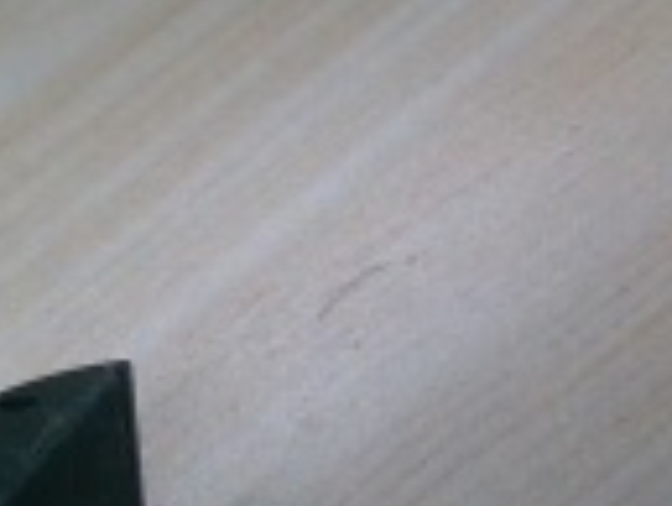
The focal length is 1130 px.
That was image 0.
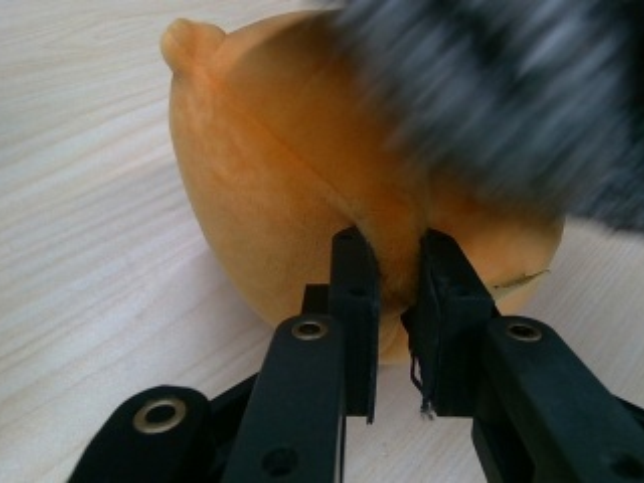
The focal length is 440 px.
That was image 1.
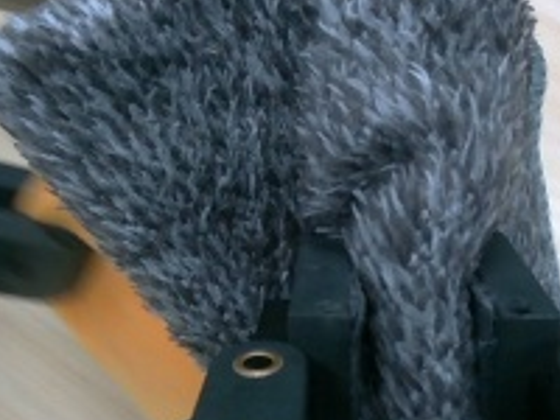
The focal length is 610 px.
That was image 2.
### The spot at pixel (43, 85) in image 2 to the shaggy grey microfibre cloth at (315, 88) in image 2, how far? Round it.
Just about 0.04 m.

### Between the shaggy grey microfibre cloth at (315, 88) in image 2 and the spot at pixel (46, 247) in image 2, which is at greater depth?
I'd go with the spot at pixel (46, 247) in image 2.

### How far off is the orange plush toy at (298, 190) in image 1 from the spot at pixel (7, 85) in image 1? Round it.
0.21 m

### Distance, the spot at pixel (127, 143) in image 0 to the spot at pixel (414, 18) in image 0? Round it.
About 0.04 m apart.

